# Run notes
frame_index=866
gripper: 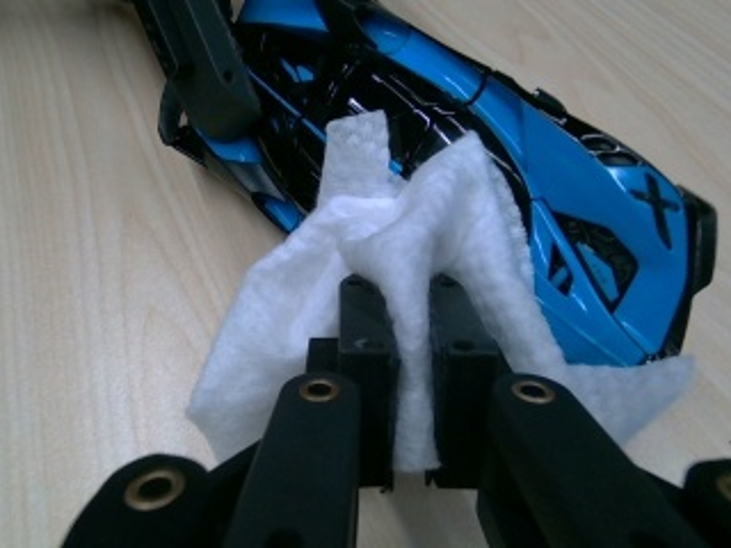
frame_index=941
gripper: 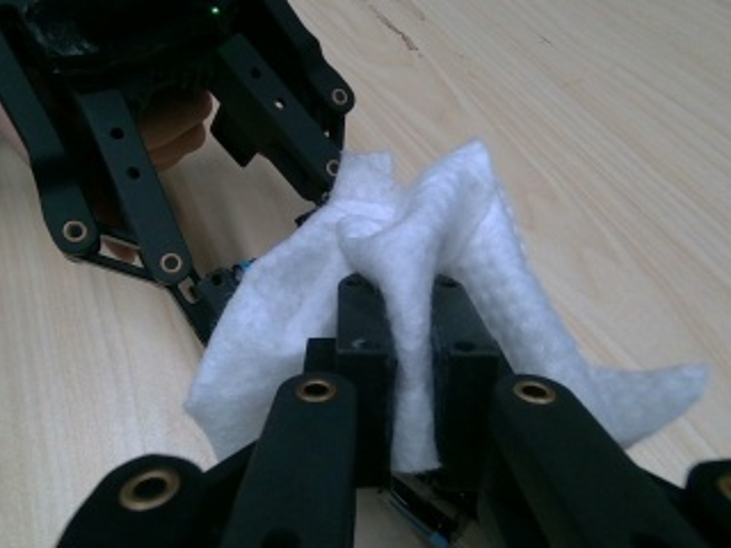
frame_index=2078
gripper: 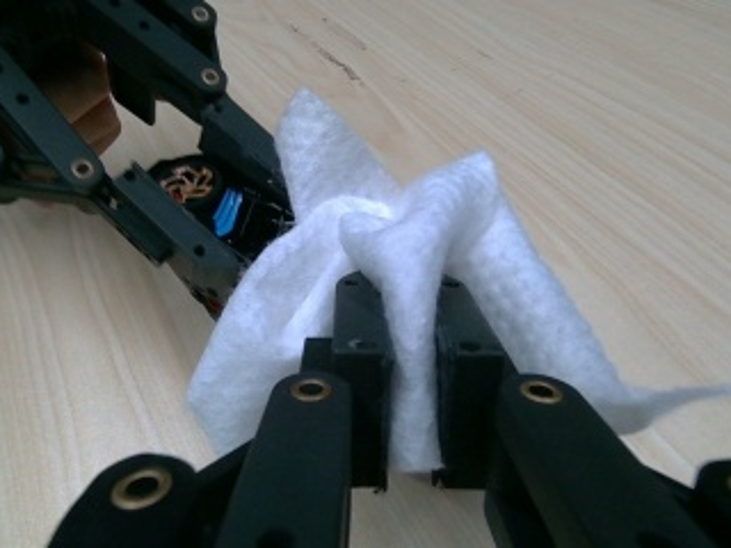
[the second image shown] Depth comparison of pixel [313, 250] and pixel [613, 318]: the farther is pixel [613, 318].
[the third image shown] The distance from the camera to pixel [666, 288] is 20.3 cm.
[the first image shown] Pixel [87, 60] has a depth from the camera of 20.6 cm.
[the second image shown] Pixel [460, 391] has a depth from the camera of 7.2 cm.
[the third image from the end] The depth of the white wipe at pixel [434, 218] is 9.2 cm.
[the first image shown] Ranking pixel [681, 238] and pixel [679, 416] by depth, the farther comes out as pixel [679, 416].
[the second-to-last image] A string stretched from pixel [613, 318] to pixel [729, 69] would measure 21.5 cm.
